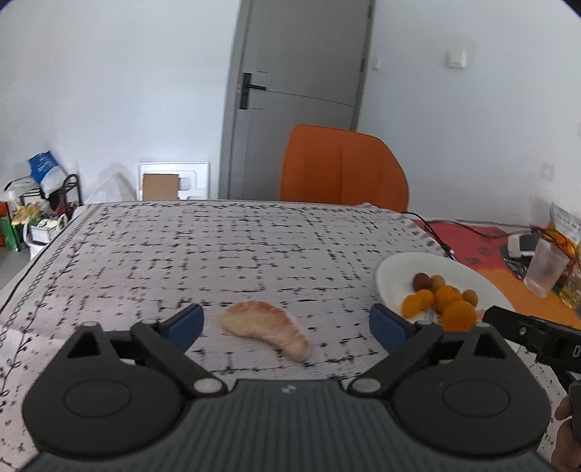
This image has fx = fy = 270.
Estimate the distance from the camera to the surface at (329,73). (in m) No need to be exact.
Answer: The surface at (329,73) sits about 1.5 m away.
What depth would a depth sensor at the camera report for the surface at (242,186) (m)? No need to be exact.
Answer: 1.7 m, roughly.
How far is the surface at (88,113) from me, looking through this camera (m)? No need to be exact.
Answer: The depth is 1.2 m.
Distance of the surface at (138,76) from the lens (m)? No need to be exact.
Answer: The camera is 1.2 m from the surface at (138,76).
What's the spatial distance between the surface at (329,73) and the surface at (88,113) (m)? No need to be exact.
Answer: Looks like 1.6 m.
